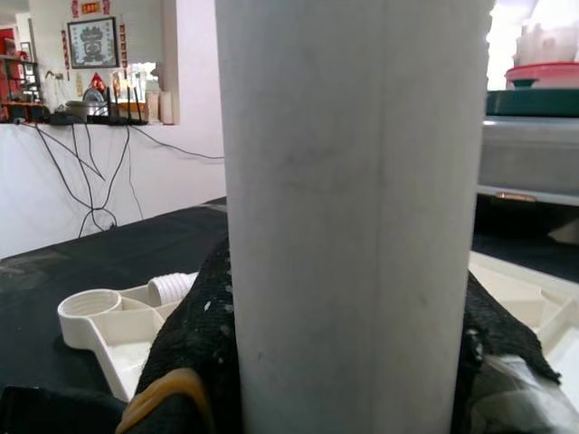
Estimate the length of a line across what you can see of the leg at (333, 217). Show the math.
Actual size ≈ 4.2 cm
Opposite edges: (228, 217), (473, 217)
Size in pixels = 473 − 228 = 245 px
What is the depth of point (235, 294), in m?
0.061
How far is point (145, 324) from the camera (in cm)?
32.3
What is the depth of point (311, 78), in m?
0.052
